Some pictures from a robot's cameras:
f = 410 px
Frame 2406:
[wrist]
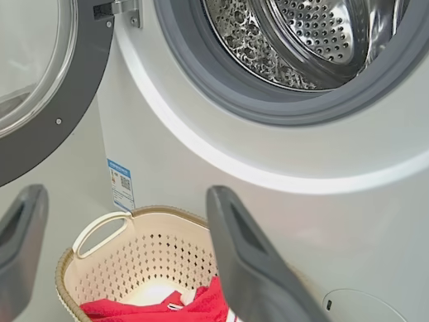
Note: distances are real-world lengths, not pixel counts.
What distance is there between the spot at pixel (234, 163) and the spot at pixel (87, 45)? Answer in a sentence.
It comes to 24.6 cm.
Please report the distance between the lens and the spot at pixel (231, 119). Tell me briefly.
About 54.5 cm.
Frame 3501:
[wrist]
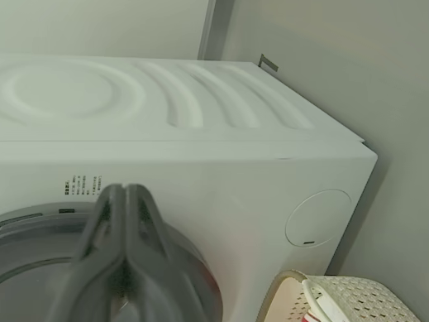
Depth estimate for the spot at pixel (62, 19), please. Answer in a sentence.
The spot at pixel (62, 19) sits about 91.6 cm away.
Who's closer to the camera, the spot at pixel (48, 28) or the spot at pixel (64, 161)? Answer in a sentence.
I'd say the spot at pixel (64, 161).
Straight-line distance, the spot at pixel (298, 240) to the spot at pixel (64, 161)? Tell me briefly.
About 34.8 cm.
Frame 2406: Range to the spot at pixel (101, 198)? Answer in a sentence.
That's 85.6 cm.
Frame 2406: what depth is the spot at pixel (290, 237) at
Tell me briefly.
53.7 cm from the camera.
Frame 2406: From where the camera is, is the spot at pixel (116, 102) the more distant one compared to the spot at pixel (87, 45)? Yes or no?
Yes
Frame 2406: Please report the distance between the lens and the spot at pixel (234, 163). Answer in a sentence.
I'd say 55.9 cm.
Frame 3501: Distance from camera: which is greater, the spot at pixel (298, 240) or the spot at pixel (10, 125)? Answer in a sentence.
The spot at pixel (298, 240) sits farther back.
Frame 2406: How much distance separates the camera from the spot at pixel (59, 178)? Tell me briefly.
Approximately 93.7 cm.
